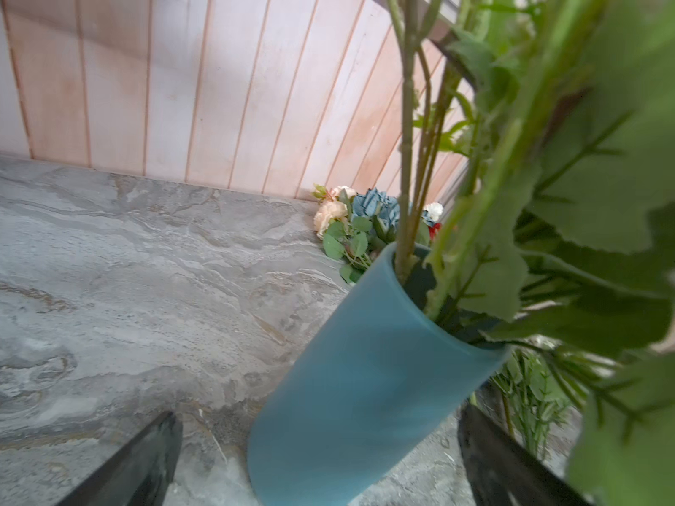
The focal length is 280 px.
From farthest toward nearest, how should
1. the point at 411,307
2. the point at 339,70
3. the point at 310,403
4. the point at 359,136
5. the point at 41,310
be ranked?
the point at 359,136, the point at 339,70, the point at 41,310, the point at 310,403, the point at 411,307

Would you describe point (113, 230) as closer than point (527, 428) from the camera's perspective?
Yes

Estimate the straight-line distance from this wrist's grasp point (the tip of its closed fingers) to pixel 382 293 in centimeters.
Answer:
5.8

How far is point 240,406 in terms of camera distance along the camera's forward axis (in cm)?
26.3

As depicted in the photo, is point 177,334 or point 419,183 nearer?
point 419,183

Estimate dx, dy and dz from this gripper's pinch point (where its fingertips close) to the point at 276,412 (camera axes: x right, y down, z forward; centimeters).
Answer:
(-3.6, 5.2, 10.3)

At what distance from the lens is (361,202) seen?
522 millimetres

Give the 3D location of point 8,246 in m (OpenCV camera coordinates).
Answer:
(-0.334, -0.006, 0.263)

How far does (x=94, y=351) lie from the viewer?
237 millimetres

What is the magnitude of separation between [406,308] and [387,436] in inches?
2.81

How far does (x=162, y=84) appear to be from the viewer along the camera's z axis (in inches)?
15.81

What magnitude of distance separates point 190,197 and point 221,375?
287mm

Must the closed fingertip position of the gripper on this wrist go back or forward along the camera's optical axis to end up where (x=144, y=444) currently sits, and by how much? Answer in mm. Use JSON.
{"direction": "back", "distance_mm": 21}

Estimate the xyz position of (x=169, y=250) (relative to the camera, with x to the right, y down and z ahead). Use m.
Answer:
(-0.218, -0.002, 0.352)

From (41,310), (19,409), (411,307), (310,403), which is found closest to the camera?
(411,307)

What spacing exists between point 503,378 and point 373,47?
537 millimetres

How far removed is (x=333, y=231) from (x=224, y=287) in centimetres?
22.4

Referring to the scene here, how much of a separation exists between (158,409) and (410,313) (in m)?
0.239

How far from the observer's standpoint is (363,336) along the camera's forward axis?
0.134 m

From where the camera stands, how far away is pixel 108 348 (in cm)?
24.4

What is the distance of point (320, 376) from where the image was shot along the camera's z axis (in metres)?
0.157

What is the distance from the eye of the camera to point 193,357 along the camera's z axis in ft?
0.898

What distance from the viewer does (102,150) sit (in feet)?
1.357

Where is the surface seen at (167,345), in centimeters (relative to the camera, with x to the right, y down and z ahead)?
(-17.1, 8.7, 26.9)

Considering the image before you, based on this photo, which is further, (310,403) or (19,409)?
(19,409)

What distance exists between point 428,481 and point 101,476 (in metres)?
0.332

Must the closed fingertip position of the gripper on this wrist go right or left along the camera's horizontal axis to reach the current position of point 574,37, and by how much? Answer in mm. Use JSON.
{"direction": "right", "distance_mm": 56}
